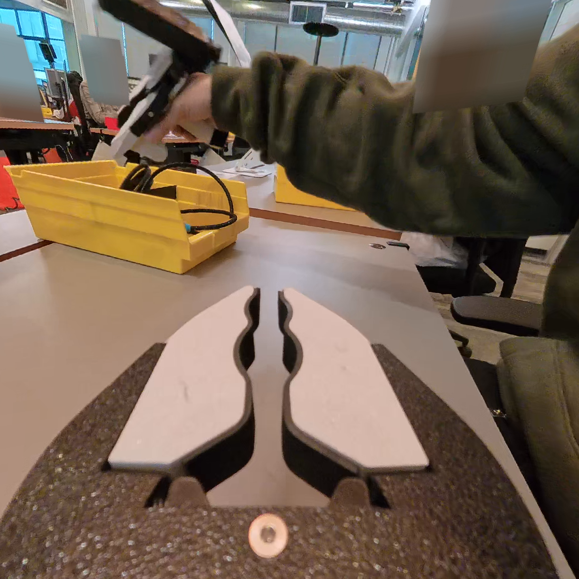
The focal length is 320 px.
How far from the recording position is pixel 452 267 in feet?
3.67

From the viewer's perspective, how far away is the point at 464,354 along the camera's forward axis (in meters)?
1.62

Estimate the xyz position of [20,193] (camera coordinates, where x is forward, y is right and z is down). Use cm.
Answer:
(45.1, -39.1, -13.6)

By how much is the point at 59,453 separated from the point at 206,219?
0.58 metres

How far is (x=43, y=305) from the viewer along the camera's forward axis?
1.071 feet

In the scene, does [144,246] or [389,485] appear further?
[144,246]

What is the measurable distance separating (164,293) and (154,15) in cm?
29.1

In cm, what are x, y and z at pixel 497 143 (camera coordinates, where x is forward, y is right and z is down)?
(34.2, 20.3, -14.1)

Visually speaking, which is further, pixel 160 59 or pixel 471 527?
pixel 160 59

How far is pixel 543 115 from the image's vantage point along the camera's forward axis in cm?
31.9

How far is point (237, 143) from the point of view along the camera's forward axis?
13.821 feet

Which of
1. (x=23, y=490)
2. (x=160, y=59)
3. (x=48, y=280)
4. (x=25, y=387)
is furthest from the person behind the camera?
(x=160, y=59)

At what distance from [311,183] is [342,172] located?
0.137 ft

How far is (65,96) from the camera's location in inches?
150.43

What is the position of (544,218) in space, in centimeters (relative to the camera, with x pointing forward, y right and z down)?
(36.1, 26.7, -7.1)

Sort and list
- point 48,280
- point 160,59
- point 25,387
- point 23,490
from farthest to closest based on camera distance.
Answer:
point 160,59 → point 48,280 → point 25,387 → point 23,490

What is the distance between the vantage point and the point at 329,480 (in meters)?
0.07

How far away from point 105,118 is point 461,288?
367.3cm

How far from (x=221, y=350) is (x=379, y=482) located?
51 millimetres

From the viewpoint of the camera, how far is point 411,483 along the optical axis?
59 mm

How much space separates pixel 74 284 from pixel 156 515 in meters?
0.41

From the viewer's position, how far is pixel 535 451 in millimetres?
271

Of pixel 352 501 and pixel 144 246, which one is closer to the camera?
pixel 352 501
